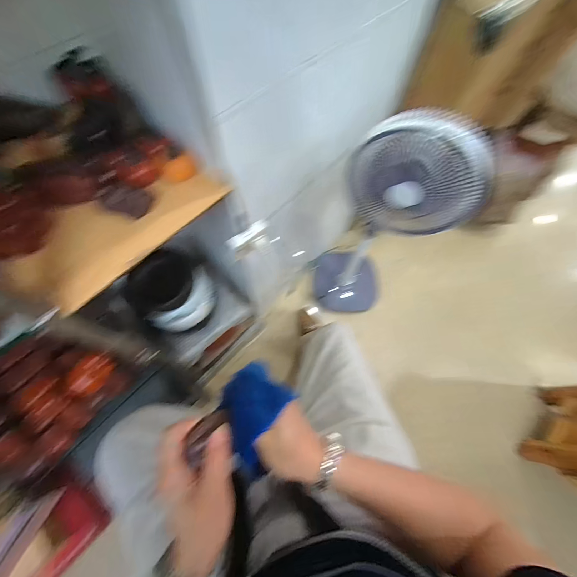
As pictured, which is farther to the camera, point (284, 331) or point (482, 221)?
point (482, 221)

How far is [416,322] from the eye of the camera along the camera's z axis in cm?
157.0

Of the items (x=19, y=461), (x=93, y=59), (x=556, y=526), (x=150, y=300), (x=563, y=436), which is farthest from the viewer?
(x=556, y=526)

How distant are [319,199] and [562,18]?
2.835ft

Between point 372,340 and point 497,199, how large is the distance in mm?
967

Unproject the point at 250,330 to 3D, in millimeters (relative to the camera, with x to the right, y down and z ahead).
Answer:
(-159, 177, 1151)

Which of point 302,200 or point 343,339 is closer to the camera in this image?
point 343,339

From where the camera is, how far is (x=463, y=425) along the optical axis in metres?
1.492

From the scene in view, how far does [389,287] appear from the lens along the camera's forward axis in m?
1.561

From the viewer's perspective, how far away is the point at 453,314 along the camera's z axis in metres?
1.451

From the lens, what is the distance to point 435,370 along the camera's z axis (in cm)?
157.6

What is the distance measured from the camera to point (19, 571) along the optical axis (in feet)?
2.148

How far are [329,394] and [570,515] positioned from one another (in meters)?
1.508

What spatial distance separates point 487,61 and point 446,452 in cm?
179.1

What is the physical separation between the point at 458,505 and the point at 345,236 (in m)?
1.001

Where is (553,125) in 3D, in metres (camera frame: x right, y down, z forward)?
(1.288, -0.789, 1.321)

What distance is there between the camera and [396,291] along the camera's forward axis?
1.547 metres

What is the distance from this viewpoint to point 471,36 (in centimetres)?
63.8

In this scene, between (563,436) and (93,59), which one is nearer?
(93,59)

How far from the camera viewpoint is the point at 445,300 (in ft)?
4.818

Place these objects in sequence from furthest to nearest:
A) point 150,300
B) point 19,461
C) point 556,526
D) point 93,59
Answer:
point 556,526
point 150,300
point 19,461
point 93,59

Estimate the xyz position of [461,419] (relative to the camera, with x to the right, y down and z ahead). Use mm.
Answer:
(954, 721, 1504)

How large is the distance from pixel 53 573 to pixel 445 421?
1.747m
